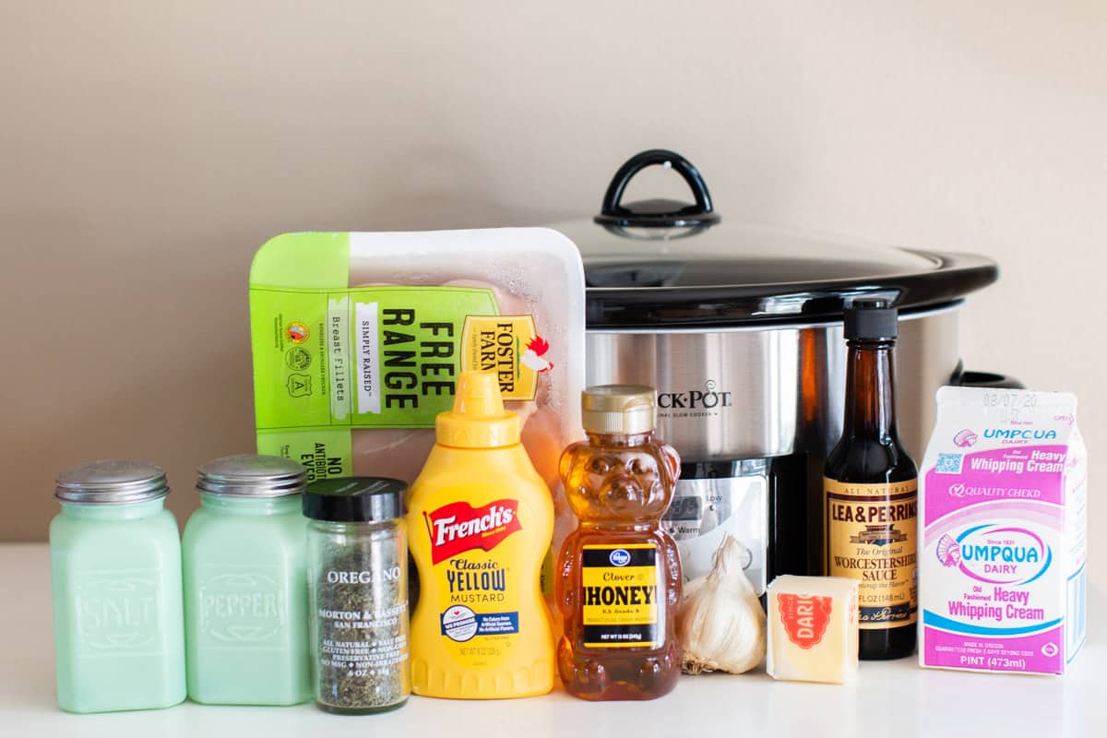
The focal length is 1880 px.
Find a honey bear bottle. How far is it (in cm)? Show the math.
Location: (618, 553)
Opposite edges: (618, 697), (620, 385)
Size in the image = √((620 − 618)² + (697 − 385)²) = 312 px
True size ≈ 15.2 cm
Depth = focal length × true size ÷ size in the image = 1880 × 15.2 ÷ 312 = 91.6 cm
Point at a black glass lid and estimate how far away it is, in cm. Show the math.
Location: (741, 266)
Opposite edges: (552, 226), (990, 282)
Size in the image = √((990 − 552)² + (282 − 226)²) = 442 px
True size ≈ 23.9 cm
Depth = focal length × true size ÷ size in the image = 1880 × 23.9 ÷ 442 = 101.7 cm
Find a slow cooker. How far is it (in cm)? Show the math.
Location: (754, 355)
Opposite edges: (608, 189), (917, 458)
Size in the image = √((917 − 608)² + (458 − 189)²) = 410 px
True size ≈ 21.5 cm
Depth = focal length × true size ÷ size in the image = 1880 × 21.5 ÷ 410 = 98.6 cm
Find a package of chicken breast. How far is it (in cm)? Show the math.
Location: (413, 341)
Opposite edges: (254, 361), (582, 321)
Size in the image = √((582 − 254)² + (361 − 321)²) = 330 px
True size ≈ 17.1 cm
Depth = focal length × true size ÷ size in the image = 1880 × 17.1 ÷ 330 = 97.4 cm
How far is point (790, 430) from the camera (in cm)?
99.0
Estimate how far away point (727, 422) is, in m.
0.980
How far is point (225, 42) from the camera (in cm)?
123.1
